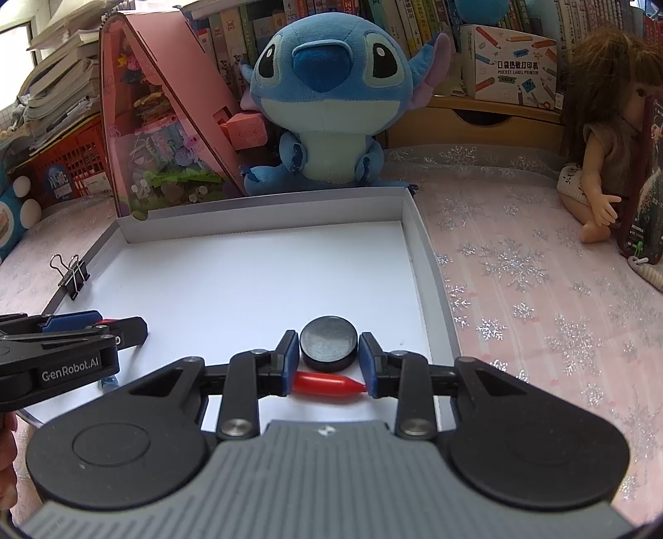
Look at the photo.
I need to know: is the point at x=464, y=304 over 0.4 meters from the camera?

No

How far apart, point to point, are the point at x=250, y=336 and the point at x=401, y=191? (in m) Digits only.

0.165

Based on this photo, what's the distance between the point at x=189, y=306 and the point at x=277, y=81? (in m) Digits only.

0.195

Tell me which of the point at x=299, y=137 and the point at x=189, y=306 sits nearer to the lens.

point at x=189, y=306

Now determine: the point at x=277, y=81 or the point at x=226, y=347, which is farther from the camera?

point at x=277, y=81

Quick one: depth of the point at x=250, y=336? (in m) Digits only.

0.191

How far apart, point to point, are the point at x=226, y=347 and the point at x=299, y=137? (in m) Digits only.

0.190

